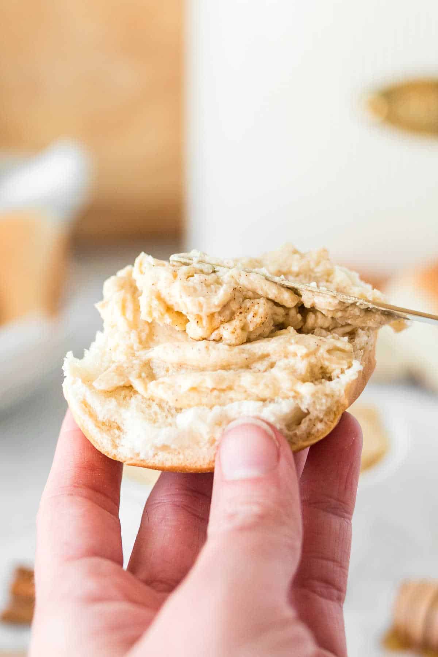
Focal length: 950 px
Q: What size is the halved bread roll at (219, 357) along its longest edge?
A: 8.2 cm
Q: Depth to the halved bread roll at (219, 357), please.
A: 23.3 cm
